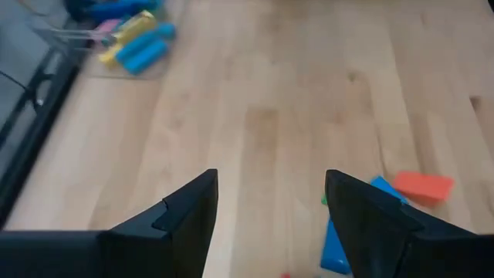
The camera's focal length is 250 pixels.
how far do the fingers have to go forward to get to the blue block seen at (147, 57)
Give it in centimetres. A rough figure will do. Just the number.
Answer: 34
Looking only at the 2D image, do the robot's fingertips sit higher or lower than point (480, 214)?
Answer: higher
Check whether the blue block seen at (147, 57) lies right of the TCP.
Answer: no
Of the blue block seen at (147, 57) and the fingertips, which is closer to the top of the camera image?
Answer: the blue block seen at (147, 57)
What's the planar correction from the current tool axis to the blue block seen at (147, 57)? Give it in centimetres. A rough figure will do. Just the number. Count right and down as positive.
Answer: -18, -5
